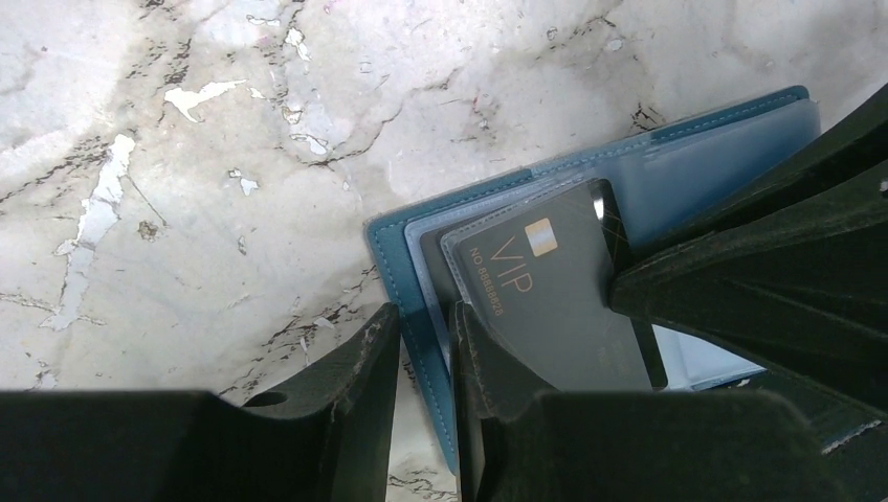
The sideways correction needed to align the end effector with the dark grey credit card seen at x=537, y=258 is 3.7 cm right.
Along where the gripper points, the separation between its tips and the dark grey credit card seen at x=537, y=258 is 1.4 cm.
